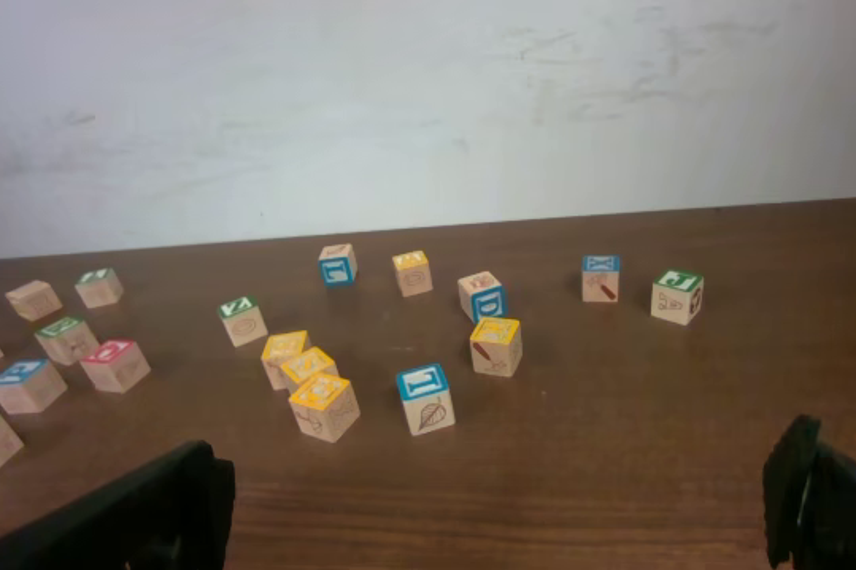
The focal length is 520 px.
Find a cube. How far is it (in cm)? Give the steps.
Pixel: (678, 285)
Edge pixels: (674, 322), (680, 271)
Span in the image = sqrt((680 - 674)^2 + (322 - 271)^2) = 51 px
True span: about 4.2 cm
Depth = focal length * true span / span in the image = 520 * 4.2 / 51 = 42.8 cm
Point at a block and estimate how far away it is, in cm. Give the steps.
Pixel: (424, 396)
Edge pixels: (418, 369), (433, 429)
Span in the image = sqrt((433 - 418)^2 + (429 - 369)^2) = 62 px
True span: about 4.0 cm
Depth = focal length * true span / span in the image = 520 * 4.0 / 62 = 33.5 cm
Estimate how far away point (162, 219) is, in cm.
67.8
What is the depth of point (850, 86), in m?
0.53
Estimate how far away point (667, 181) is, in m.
0.60
